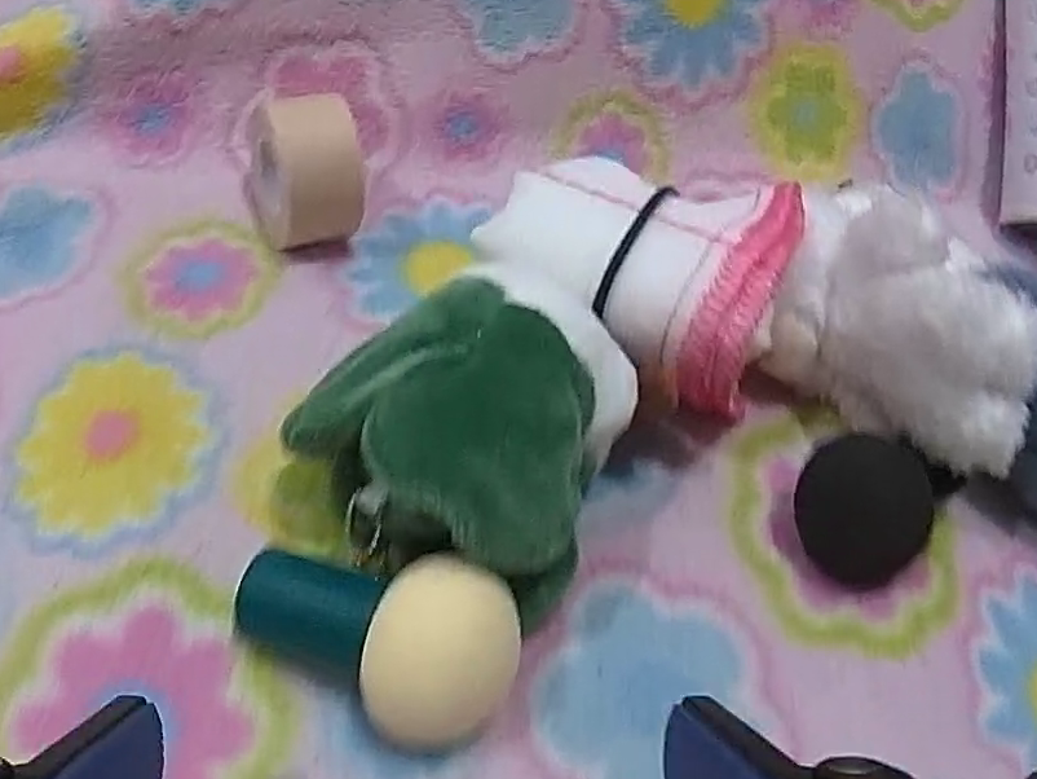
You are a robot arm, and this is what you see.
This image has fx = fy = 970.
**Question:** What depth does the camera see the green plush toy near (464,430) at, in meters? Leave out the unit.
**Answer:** 0.190

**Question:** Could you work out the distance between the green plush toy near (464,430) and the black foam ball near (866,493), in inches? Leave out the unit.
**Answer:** 4.2

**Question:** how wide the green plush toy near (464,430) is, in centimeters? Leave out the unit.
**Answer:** 5.9

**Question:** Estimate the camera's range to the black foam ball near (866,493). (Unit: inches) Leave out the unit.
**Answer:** 8.7

